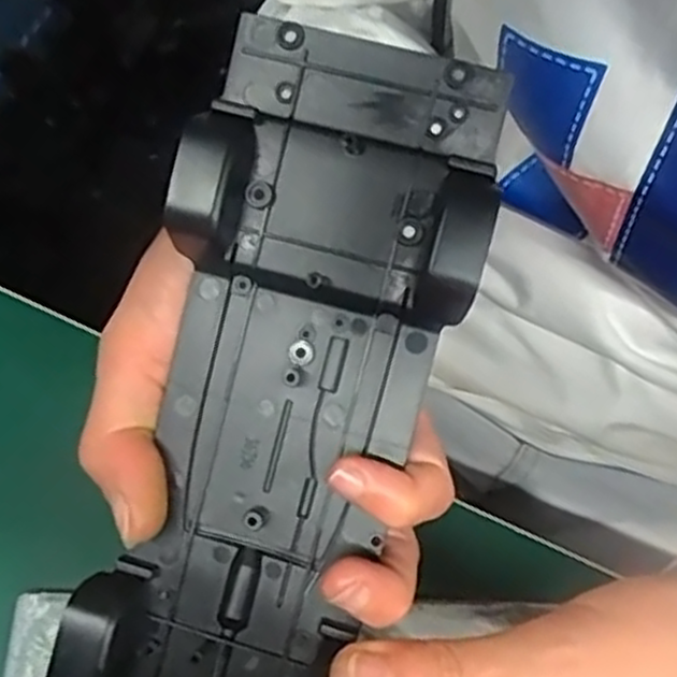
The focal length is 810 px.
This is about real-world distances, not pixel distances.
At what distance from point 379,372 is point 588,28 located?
0.13 meters

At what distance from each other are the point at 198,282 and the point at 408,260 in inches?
2.25

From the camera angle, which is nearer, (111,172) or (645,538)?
(645,538)

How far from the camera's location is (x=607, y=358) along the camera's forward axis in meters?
0.39

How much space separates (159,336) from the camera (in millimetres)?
222

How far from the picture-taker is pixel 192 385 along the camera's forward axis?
8.71 inches

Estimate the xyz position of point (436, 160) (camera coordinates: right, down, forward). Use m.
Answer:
(0.025, -0.045, 0.208)

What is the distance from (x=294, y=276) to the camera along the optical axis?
0.703 ft

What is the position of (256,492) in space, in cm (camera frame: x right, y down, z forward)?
(-2.2, 4.2, 21.8)

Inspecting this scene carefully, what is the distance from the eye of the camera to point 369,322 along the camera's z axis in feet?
0.70

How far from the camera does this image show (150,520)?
0.686ft

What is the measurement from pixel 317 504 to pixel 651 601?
0.09 metres

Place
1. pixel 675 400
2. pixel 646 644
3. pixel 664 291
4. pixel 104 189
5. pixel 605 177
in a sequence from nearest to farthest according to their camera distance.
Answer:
pixel 646 644, pixel 605 177, pixel 664 291, pixel 675 400, pixel 104 189

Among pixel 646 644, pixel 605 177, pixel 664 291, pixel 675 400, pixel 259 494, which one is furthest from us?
pixel 675 400

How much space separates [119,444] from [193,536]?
0.108 ft

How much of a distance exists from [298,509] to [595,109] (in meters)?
0.16

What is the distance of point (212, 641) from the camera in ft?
0.72

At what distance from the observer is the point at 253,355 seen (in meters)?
0.22

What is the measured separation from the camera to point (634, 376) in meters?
0.39

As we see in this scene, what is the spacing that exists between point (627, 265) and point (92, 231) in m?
0.94

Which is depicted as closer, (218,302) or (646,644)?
(646,644)

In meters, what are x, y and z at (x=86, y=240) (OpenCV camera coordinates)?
(-0.345, -0.134, 1.124)

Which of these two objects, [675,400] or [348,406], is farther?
[675,400]
